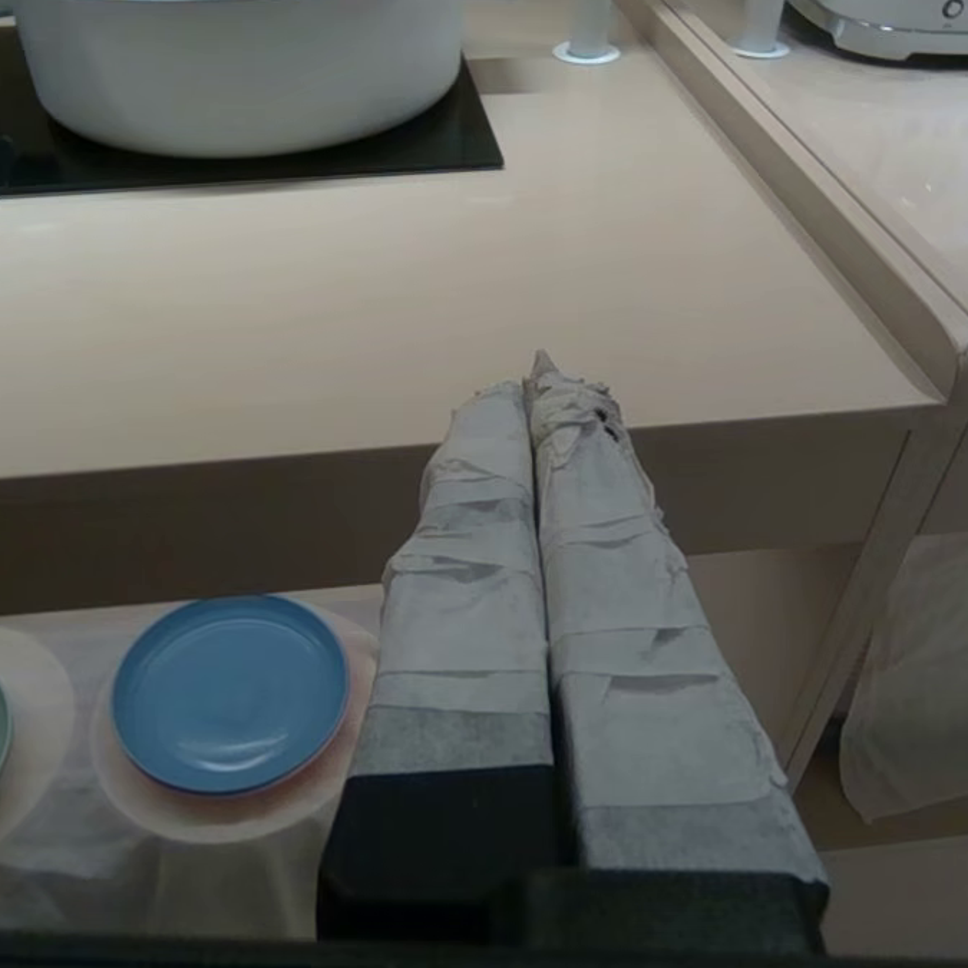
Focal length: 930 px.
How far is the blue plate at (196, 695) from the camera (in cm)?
75.1
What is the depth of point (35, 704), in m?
0.760
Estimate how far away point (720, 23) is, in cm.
82.2
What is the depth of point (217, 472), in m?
0.388
